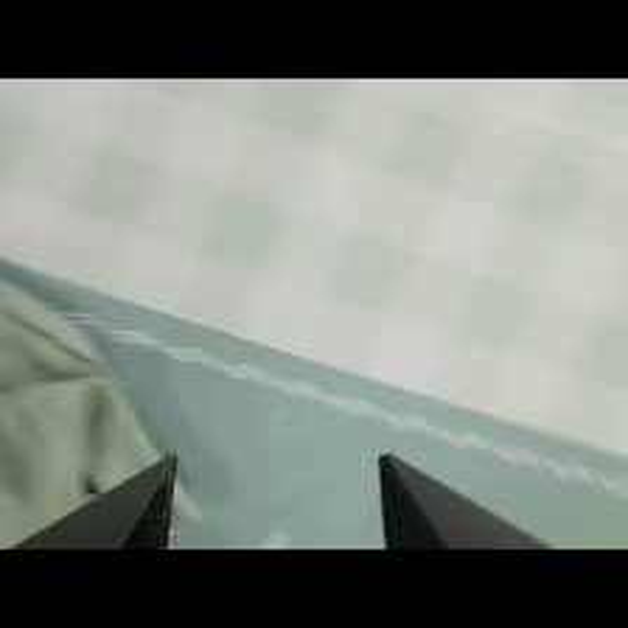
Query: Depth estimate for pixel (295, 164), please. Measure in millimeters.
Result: 366 mm
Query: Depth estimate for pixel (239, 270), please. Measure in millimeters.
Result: 372 mm
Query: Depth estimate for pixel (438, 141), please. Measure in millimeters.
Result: 367 mm
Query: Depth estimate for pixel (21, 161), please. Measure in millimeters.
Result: 364 mm
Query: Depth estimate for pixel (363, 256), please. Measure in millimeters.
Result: 373 mm
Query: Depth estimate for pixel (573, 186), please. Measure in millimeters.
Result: 373 mm
